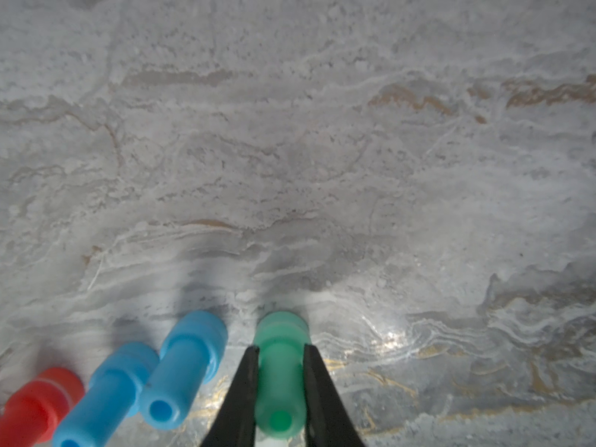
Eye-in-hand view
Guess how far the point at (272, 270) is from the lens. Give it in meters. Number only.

0.114

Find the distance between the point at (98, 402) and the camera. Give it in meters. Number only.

0.095

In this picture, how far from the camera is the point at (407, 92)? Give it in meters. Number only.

0.102

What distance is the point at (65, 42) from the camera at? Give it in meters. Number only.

0.096

